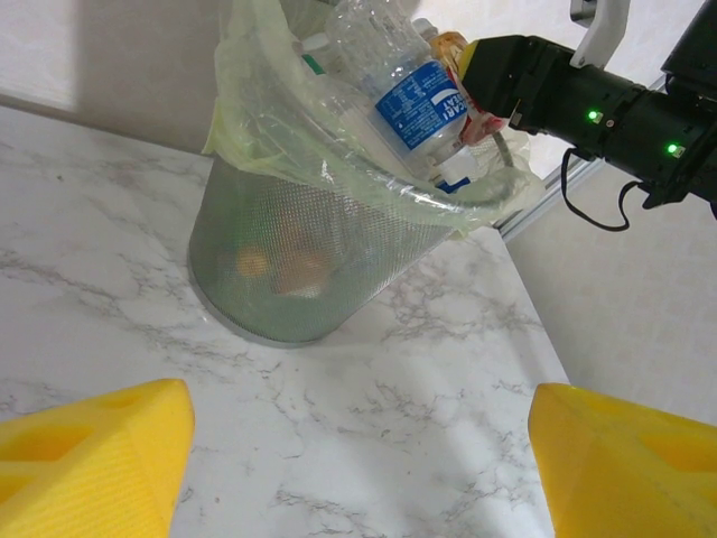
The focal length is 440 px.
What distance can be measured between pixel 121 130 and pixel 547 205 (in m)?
0.780

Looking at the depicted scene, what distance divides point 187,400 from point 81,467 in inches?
1.26

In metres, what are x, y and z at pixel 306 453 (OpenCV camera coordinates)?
(-0.052, 0.191, 0.447)

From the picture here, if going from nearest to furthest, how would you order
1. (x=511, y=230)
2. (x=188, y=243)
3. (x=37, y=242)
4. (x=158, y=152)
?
(x=37, y=242)
(x=188, y=243)
(x=158, y=152)
(x=511, y=230)

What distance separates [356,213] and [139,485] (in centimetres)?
25.8

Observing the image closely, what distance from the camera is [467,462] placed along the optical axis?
1.793 ft

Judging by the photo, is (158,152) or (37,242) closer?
(37,242)

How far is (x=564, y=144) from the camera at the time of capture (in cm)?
80.5

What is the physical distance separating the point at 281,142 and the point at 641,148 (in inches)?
9.61

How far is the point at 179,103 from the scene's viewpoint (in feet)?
1.839

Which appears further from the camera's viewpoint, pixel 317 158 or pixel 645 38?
pixel 645 38

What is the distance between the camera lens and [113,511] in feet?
0.223

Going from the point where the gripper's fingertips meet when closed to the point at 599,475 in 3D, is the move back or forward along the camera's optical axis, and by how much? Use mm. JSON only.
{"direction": "back", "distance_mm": 26}

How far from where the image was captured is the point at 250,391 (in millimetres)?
453

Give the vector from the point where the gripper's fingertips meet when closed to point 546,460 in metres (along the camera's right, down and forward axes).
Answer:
(0.038, 0.010, -0.007)

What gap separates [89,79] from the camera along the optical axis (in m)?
0.507

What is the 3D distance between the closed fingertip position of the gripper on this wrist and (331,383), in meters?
0.429

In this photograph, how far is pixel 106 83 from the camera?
0.517 metres

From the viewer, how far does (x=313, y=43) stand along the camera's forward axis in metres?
0.340

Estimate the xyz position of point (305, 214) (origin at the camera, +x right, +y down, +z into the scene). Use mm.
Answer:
(-39, -40, 332)

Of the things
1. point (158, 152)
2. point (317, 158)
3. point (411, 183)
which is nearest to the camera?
point (317, 158)

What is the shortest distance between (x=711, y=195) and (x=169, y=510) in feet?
1.127

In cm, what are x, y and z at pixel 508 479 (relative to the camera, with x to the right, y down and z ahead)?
(19.7, 27.6, 56.6)

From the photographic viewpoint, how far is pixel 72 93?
1.695ft

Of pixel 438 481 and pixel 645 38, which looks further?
pixel 645 38

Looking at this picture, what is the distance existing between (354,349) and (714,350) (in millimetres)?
546

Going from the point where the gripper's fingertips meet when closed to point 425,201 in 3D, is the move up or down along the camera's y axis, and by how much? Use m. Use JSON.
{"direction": "up", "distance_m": 0.074}
